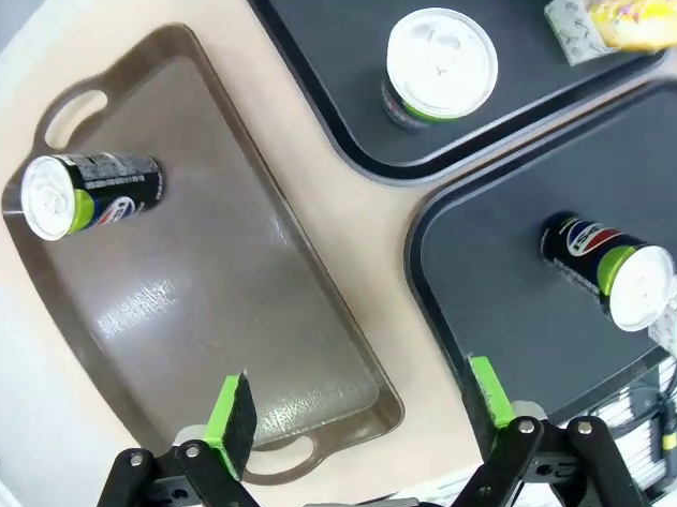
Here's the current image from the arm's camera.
Camera distance of the spot at pixel (158, 14)?
a: 26.3 cm b: 41.9 cm c: 106.7 cm d: 66.9 cm
a
The spot at pixel (267, 169) vs the spot at pixel (433, 407), which is nearer the lens?
a: the spot at pixel (433, 407) b: the spot at pixel (267, 169)
b
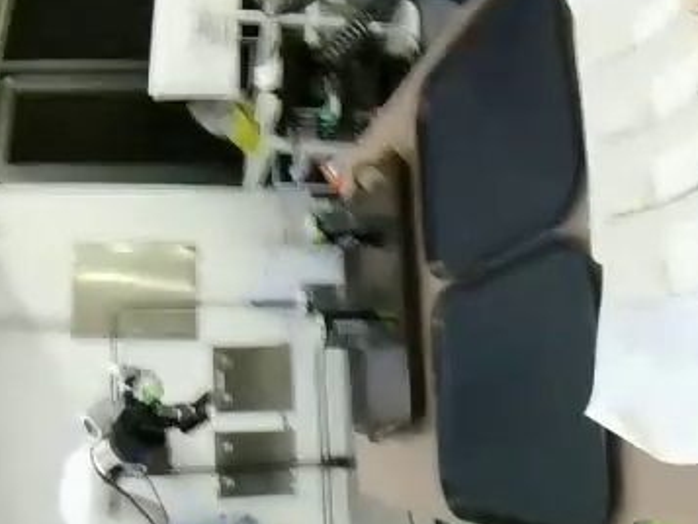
Camera distance of the spot at pixel (554, 233)?
a: 116.1 cm b: 55.5 cm
b
The spot at pixel (227, 212) vs the spot at pixel (454, 239), which is nearer the lens?
a: the spot at pixel (454, 239) b: the spot at pixel (227, 212)
a
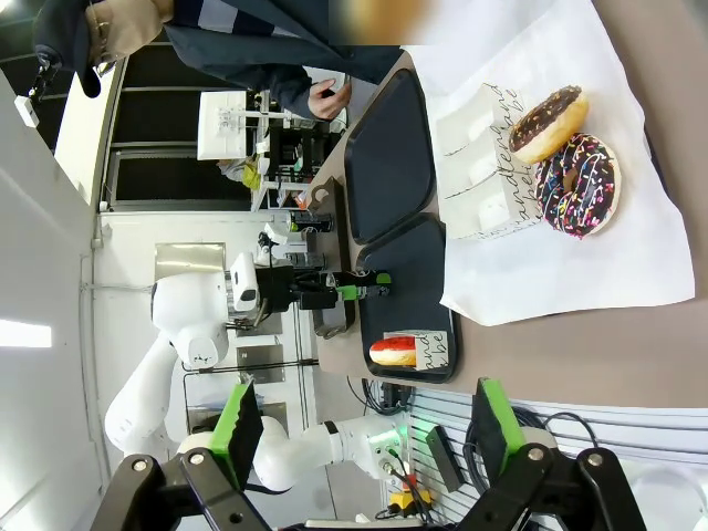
Camera distance of the spot at pixel (478, 248)?
a: 44.3 cm b: 27.2 cm
a
The spot at pixel (565, 55) vs the spot at pixel (531, 251), which is nearer the lens?
a: the spot at pixel (531, 251) b: the spot at pixel (565, 55)
b
